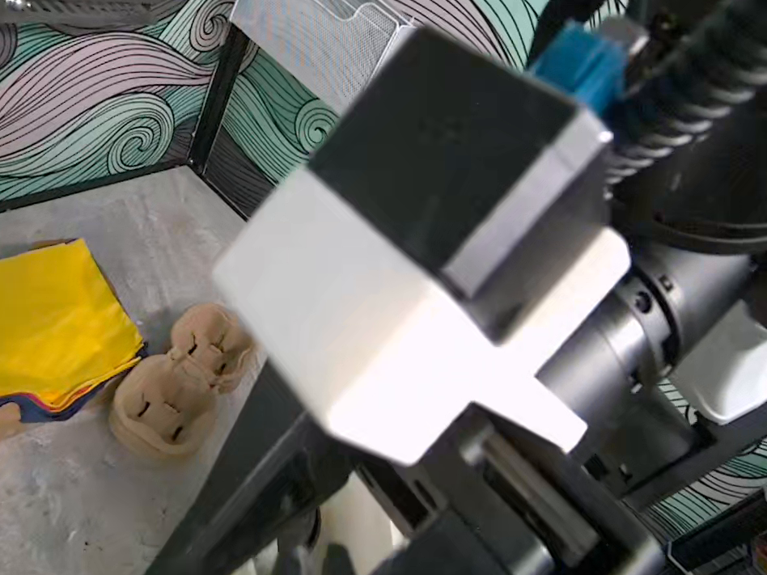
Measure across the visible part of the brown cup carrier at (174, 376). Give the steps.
True span ≈ 9.8 cm
Edge pixels: (149, 356), (216, 410)
Span in pixels = √((216 - 149)² + (410 - 356)²) = 86 px
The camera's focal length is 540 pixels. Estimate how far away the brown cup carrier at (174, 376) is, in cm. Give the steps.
Depth = focal length × true span / span in pixels = 540 × 9.8 / 86 = 61.5 cm
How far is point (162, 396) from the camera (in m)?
0.646
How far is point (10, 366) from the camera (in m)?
0.578
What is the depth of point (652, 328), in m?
0.145
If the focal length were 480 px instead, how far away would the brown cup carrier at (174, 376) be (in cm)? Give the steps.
Depth = focal length × true span / span in pixels = 480 × 9.8 / 86 = 54.7 cm
